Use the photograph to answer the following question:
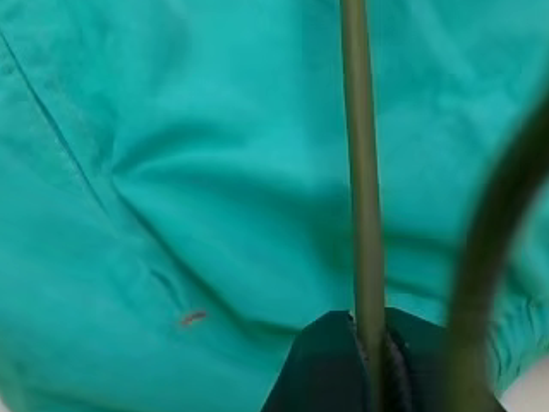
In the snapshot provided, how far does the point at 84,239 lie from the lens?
0.12 meters

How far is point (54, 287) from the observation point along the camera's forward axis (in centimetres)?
12.1

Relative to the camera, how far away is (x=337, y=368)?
7.3cm

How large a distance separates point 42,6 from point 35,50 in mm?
10

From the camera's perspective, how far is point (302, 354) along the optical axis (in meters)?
0.08

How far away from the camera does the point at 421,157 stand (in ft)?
0.42

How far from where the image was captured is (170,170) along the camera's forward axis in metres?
0.13

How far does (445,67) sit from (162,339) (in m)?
0.08

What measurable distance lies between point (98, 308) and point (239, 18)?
6.5cm

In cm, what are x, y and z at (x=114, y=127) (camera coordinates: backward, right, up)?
(-13.1, -3.0, 1.5)

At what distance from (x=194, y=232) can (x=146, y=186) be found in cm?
1.3

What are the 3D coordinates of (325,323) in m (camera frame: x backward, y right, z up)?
(-0.084, 0.006, -0.015)

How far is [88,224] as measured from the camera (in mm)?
125

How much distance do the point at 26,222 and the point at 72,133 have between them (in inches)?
0.74

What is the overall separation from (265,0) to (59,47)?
4.2cm

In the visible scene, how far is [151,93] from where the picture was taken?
13.3cm

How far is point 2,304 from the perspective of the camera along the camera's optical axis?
0.12 metres

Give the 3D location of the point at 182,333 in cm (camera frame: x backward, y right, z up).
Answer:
(-12.1, -1.6, -2.3)
